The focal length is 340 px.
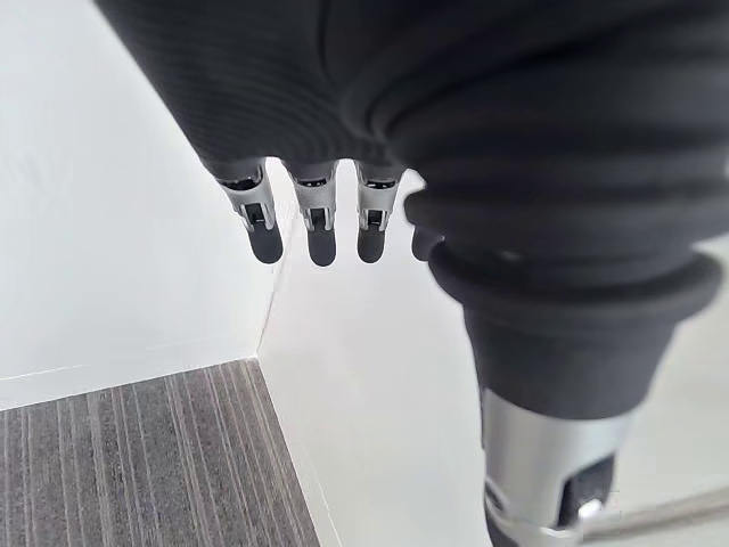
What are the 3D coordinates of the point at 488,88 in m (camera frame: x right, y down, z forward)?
(0.017, -0.029, 0.051)

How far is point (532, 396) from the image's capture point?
0.211 ft

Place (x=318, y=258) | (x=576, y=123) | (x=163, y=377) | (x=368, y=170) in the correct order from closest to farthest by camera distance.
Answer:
(x=576, y=123) → (x=368, y=170) → (x=318, y=258) → (x=163, y=377)

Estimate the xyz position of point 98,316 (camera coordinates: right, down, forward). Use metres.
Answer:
(-0.305, 0.038, 0.379)

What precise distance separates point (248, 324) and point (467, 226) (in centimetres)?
53.8

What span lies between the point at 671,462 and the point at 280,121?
18.8 cm

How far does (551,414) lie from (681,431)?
11.6 centimetres

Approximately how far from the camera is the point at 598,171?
4.8 centimetres

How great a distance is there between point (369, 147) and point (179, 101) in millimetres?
40

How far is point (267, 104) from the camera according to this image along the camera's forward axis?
0.069 m

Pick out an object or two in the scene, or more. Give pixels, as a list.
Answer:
- white panel (115, 229)

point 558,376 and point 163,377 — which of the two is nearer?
point 558,376

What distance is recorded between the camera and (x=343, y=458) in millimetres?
427

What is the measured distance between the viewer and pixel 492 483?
7.9 cm

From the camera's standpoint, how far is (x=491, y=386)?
0.069 m

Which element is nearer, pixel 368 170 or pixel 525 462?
pixel 525 462

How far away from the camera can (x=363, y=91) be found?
0.203 ft

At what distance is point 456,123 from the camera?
0.185 ft
